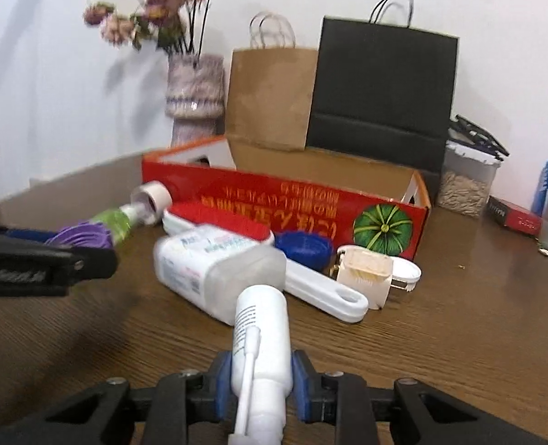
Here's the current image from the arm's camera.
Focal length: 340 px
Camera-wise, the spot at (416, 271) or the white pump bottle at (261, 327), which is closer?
The white pump bottle at (261, 327) is closer to the camera.
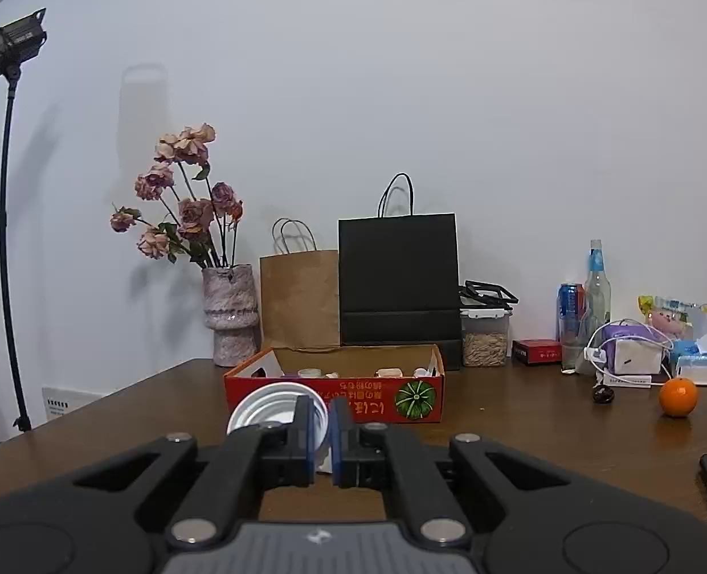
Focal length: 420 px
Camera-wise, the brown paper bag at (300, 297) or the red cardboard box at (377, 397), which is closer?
The red cardboard box is closer to the camera.
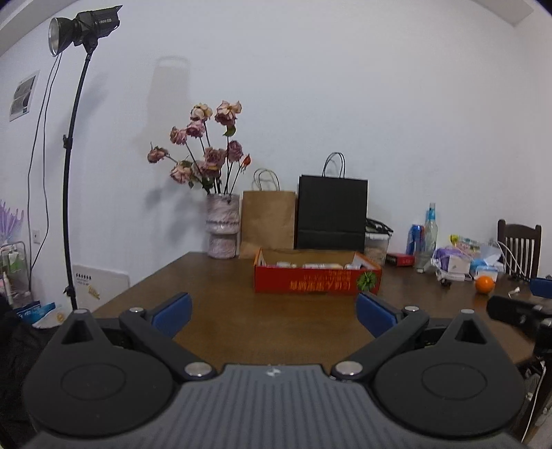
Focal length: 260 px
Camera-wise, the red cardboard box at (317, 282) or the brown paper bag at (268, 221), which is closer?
The red cardboard box is closer to the camera.
